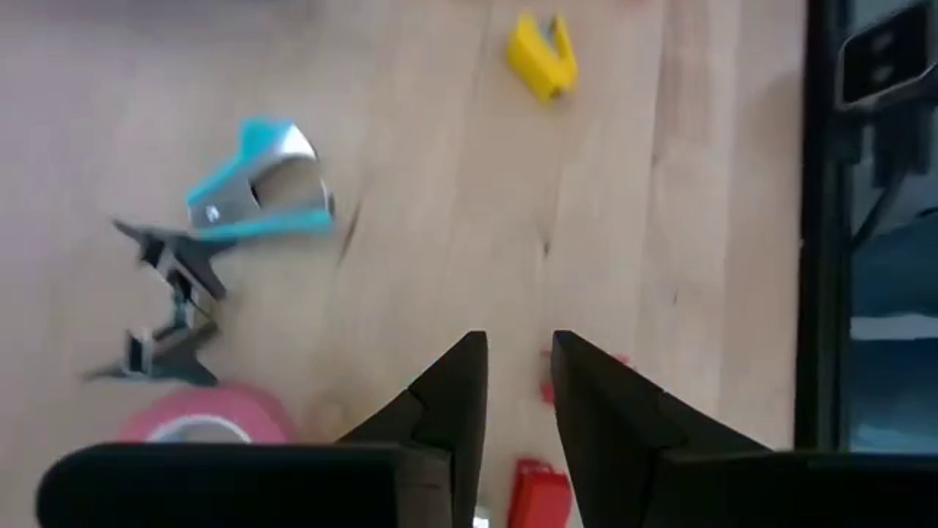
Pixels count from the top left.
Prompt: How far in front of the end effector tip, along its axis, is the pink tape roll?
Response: 4 cm.

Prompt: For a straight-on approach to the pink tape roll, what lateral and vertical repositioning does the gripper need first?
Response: Left: 9 cm, down: 5 cm.

